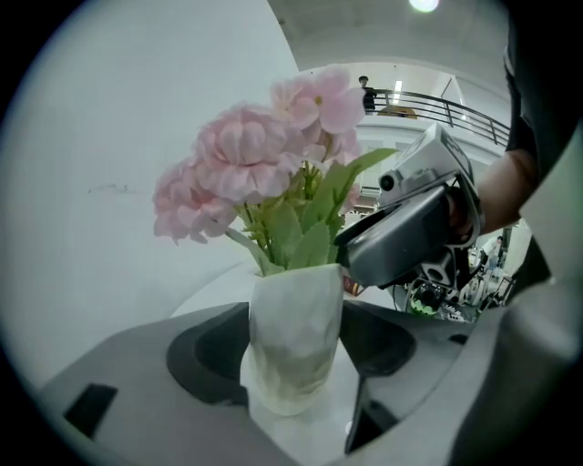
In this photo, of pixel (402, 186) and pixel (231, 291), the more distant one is pixel (231, 291).
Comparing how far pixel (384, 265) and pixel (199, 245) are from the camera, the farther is pixel (199, 245).
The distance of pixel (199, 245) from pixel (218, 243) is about 0.073 m.
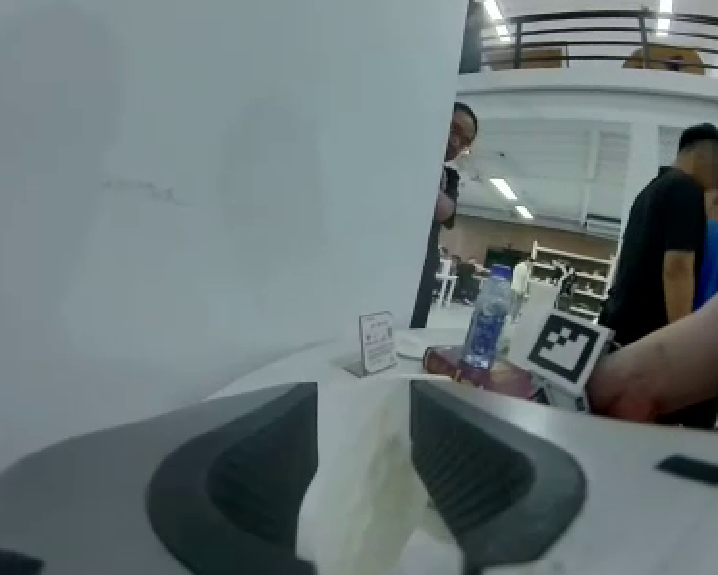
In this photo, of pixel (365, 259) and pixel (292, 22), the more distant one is pixel (365, 259).
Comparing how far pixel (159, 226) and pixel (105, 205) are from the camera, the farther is pixel (159, 226).
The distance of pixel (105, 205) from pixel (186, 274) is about 0.149 m.
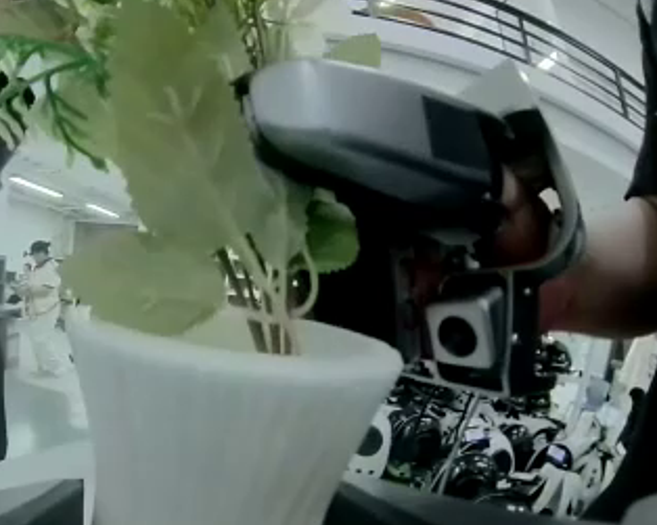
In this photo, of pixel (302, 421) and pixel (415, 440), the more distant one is pixel (415, 440).
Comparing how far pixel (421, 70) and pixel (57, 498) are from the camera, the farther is pixel (421, 70).
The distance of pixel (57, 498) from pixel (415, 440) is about 1.768 m.
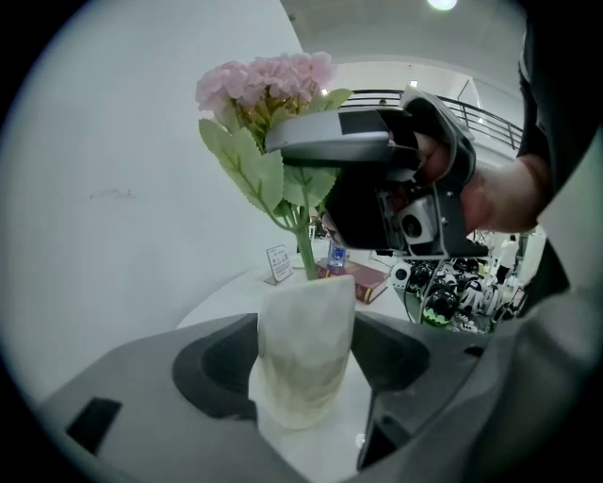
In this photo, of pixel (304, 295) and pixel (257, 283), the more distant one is pixel (257, 283).
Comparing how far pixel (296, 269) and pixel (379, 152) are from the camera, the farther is pixel (296, 269).
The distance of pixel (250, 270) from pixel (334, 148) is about 0.550 m.
